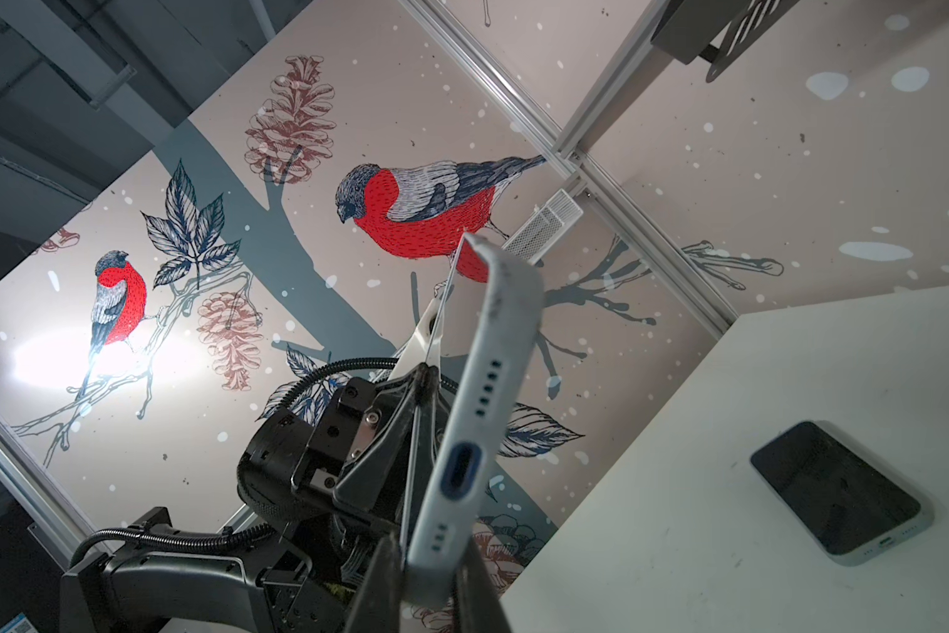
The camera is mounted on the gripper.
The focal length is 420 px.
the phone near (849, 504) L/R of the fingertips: right
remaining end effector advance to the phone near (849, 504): 19.2 centimeters
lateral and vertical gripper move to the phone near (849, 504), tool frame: 35.2 centimeters right / 20.0 centimeters down
